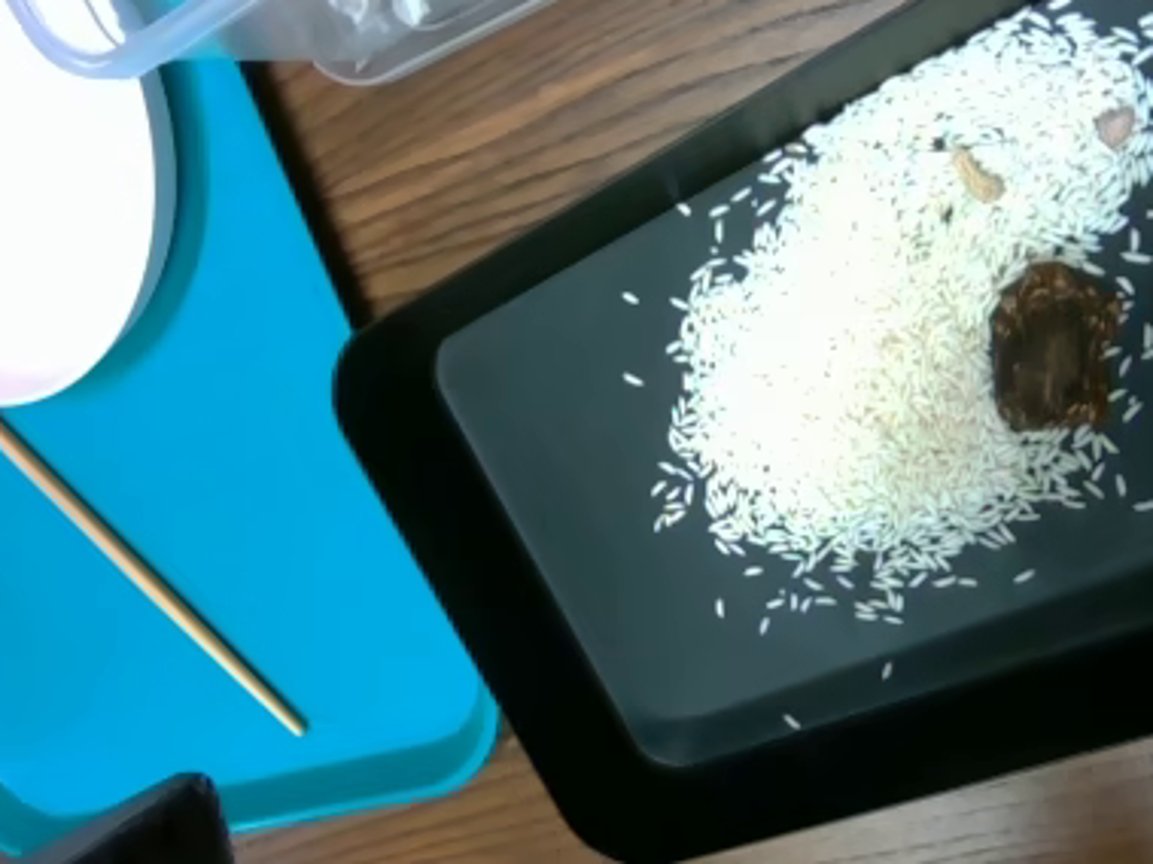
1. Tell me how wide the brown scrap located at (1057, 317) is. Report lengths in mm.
29
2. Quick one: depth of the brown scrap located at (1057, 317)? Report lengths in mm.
255
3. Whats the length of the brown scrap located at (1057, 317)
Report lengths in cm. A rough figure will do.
4
